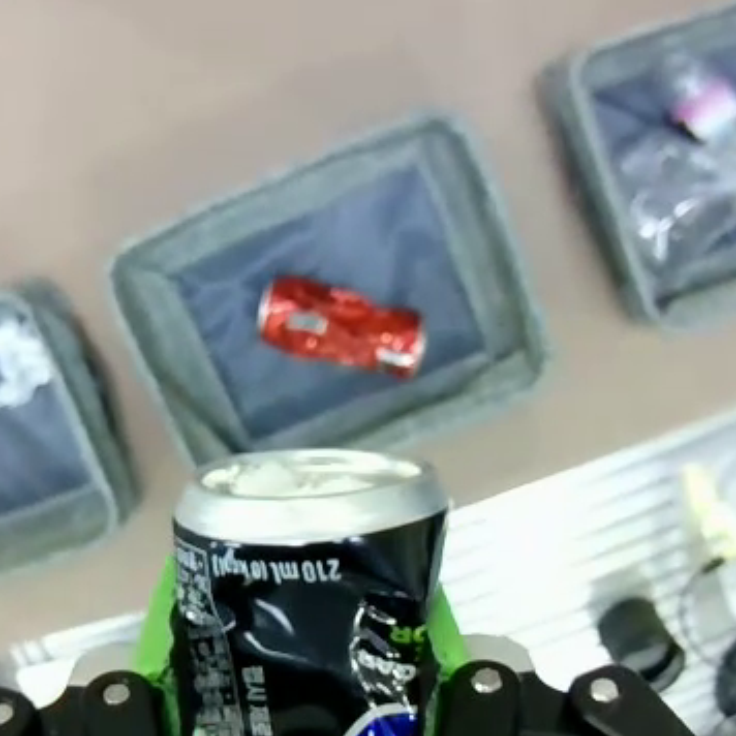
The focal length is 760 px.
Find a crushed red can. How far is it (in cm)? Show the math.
Pixel: (313, 319)
Endpoints: (261, 306), (423, 350)
Size in the image = √((423 − 261)² + (350 − 306)²) = 168 px
Real size ≈ 12.5 cm
Depth = focal length × real size / size in the image = 760 × 12.5 / 168 = 56.5 cm
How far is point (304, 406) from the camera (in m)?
0.631
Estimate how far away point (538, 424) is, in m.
0.619
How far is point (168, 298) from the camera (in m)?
0.610
